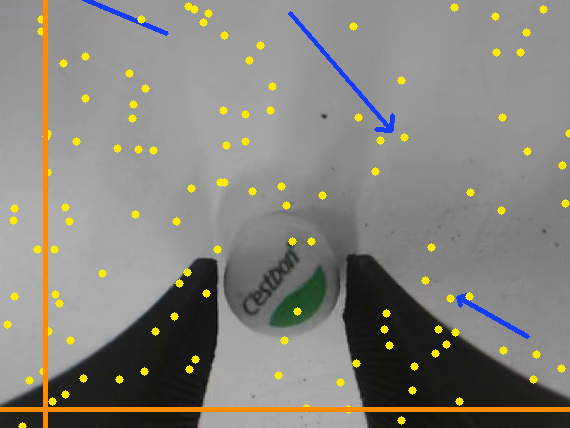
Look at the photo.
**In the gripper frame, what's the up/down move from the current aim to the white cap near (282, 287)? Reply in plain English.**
Nudge it 0.8 cm up.

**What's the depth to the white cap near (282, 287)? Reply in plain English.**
10.9 cm from the camera.

